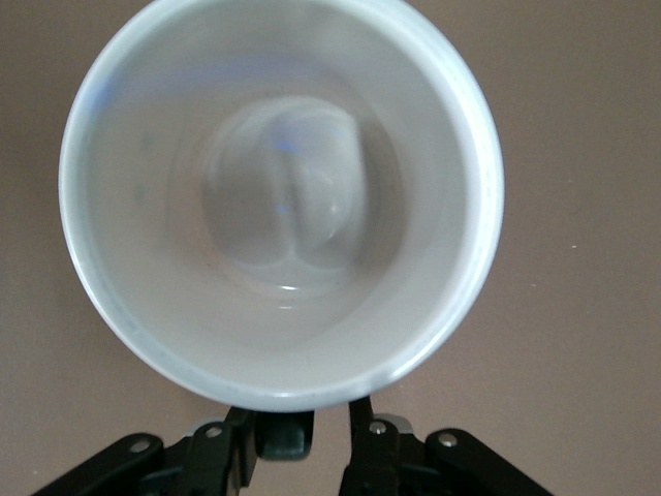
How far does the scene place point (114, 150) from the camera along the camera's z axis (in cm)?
9.6

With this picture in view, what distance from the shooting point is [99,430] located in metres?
0.173

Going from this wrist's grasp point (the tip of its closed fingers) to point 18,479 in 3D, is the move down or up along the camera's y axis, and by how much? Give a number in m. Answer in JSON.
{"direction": "down", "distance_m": 0.040}

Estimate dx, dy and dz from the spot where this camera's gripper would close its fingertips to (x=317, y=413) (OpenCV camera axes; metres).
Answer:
(0.004, 0.015, 0.019)

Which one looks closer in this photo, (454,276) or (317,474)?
(454,276)

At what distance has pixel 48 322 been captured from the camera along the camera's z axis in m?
0.166

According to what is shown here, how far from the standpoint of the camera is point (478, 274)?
8.8 centimetres

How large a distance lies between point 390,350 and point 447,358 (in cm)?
10.4

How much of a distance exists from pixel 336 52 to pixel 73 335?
0.504 feet

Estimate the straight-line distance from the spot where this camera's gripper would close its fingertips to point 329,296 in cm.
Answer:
4.2

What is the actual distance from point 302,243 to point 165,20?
100 millimetres

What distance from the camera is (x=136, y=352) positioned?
0.085 metres

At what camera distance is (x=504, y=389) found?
188 mm

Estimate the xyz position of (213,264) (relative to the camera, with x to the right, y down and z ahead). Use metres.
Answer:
(-0.048, 0.006, 0.162)

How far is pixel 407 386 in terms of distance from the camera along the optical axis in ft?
0.602

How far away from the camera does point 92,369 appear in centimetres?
17.0

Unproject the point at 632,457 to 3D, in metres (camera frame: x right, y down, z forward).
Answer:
(0.150, 0.104, 0.199)

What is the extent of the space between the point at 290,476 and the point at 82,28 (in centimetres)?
20.8

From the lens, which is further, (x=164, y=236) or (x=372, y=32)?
(x=164, y=236)

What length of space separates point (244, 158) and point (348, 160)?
0.042 m

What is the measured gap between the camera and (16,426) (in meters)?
0.169

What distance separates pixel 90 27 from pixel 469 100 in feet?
0.498

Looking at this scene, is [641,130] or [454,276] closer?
[454,276]

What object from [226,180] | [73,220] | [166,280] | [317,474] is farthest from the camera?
[317,474]

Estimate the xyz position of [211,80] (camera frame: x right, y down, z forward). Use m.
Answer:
(-0.037, -0.051, 0.120)

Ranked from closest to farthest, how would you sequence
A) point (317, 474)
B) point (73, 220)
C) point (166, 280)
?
1. point (73, 220)
2. point (166, 280)
3. point (317, 474)

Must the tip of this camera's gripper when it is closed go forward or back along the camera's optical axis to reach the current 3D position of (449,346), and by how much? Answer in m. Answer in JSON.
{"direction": "forward", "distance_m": 0.019}
